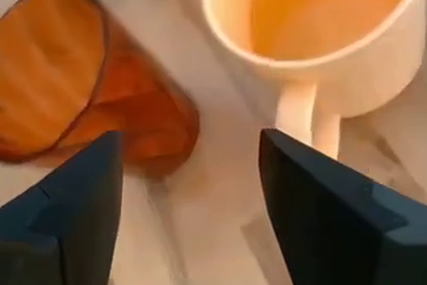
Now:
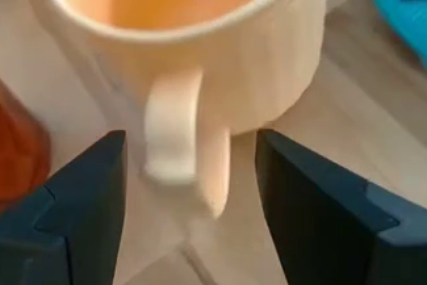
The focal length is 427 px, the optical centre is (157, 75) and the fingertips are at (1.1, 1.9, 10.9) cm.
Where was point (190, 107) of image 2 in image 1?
[308, 108]
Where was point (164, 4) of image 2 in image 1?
[290, 13]
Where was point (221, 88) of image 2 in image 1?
[332, 91]
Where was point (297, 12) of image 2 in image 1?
[392, 44]
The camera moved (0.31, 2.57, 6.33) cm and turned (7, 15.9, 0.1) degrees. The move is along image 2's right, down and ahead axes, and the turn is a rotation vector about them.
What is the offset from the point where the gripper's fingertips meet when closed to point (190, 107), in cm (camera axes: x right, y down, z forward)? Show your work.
Same point in image 1: (308, 108)
Lens distortion: small
With the camera's turn undone = (308, 108) rotated by (-7, -15.9, -0.1) degrees = (185, 158)
Parallax in y = 158 - 107 = 51 px
Pixels from centre = 158 - 75 = 83 px
Depth = (focal length * move down - pixels from centre * move ahead) / parallax = (427 * 2.57 - 83 * 6.33) / 51 = (1097.39 - 525.39) / 51 = 572 / 51 = 11.2 cm
Right of the camera = (x - centre x) * depth / focal length = (190 - 157) * 11.2 / 427 = 0.9 cm
Down from the camera = (y - centre y) * depth / focal length = (107 - 75) * 11.2 / 427 = 0.8 cm
Offset = (right, down, depth) - fingertips = (0.9, 0.8, 11.2) - (1.1, 1.9, 10.9) = (-0.2, -1.1, 0.3) cm
Between the fingers? maybe
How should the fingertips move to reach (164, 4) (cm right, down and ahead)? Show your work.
Same point in image 1: (290, 13)
Lens distortion: small
With the camera's turn undone = (290, 13) rotated by (-7, -15.9, -0.1) degrees = (167, 67)
Parallax in y = 67 - 4 = 63 px
Pixels from centre = 67 - 75 = -8 px
Depth = (focal length * move down - pixels from centre * move ahead) / parallax = (427 * 2.57 - (-8) * 6.33) / 63 = (1097.39 - (-50.64)) / 63 = 1148.03 / 63 = 18.2 cm
Right of the camera = (x - centre x) * depth / focal length = (164 - 157) * 18.2 / 427 = 0.3 cm
Down from the camera = (y - centre y) * depth / focal length = (4 - 75) * 18.2 / 427 = -3.0 cm
Offset = (right, down, depth) - fingertips = (0.3, -3.0, 18.2) - (1.1, 1.9, 10.9) = (-0.8, -4.9, 7.3) cm
Between the fingers? no
